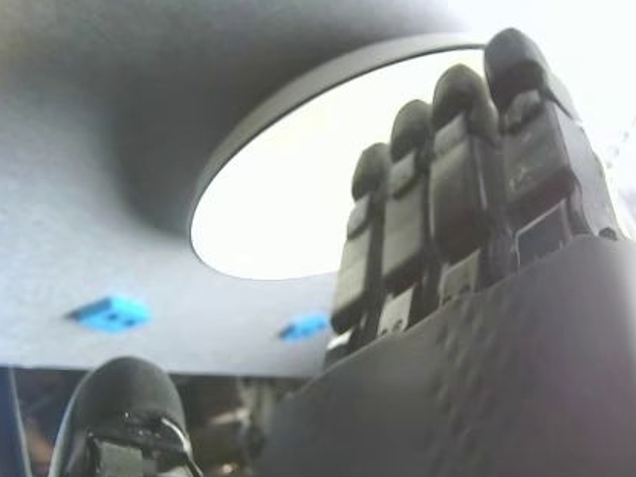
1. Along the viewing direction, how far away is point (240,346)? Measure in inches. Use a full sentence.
From where the picture was taken, point (240,346) is about 21.7 in away.
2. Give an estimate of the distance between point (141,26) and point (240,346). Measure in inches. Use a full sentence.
In the real scene, point (141,26) and point (240,346) are separated by 17.1 in, point to point.
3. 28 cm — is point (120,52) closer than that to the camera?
yes
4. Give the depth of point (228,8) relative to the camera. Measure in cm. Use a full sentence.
From where the picture was taken, point (228,8) is about 16.1 cm away.
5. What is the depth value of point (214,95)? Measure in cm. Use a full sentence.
Looking through the camera, point (214,95) is about 19.2 cm away.
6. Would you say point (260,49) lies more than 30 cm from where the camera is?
no
